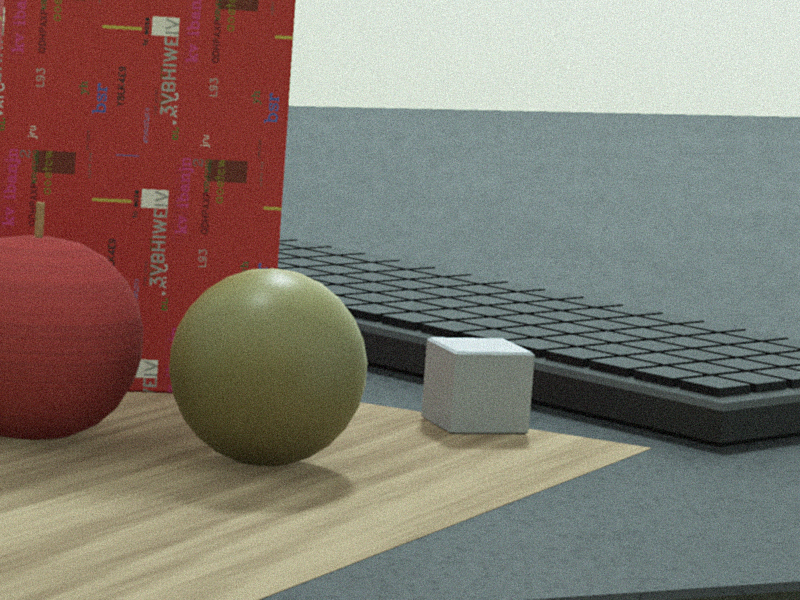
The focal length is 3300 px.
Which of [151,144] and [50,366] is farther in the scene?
[151,144]

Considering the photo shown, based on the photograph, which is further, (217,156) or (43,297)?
(217,156)

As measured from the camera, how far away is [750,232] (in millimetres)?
1609

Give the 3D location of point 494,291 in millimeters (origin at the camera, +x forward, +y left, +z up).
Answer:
(1219, -35, 3)

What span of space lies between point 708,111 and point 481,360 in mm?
2981

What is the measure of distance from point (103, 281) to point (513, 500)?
0.439 ft

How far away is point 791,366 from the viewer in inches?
43.25

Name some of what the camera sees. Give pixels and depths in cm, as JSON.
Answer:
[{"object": "ball", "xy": [268, 367], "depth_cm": 91.9}]

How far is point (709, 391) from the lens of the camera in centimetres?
104.3

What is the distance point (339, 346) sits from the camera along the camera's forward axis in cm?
92.9

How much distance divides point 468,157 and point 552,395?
2.628 feet

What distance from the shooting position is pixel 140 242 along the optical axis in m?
1.045

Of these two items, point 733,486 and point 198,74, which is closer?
point 733,486

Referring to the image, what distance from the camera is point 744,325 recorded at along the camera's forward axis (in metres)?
1.297

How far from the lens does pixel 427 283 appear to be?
4.037 feet

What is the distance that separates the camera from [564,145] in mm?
1982

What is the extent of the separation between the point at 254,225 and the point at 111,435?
10.4cm

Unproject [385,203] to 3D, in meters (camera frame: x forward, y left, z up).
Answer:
(1.618, 0.007, 0.047)
